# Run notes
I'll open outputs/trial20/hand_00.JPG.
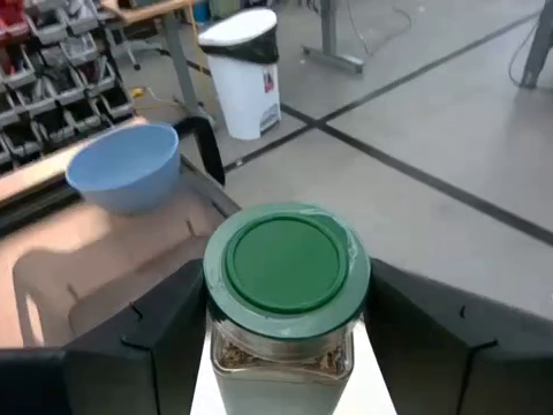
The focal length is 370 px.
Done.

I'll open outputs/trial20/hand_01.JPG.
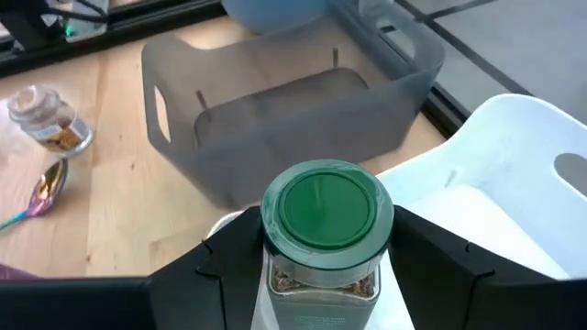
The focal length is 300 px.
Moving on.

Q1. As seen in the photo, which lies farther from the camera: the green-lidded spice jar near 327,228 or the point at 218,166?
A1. the point at 218,166

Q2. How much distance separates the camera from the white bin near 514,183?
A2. 0.18 meters

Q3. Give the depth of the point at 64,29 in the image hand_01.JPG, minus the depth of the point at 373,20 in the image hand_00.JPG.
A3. -3.13 meters

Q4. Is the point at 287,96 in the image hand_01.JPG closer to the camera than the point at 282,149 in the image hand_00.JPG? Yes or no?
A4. yes

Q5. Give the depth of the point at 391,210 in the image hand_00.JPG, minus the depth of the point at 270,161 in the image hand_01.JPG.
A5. 1.45 meters

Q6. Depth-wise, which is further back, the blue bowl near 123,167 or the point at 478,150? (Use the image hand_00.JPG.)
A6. the point at 478,150

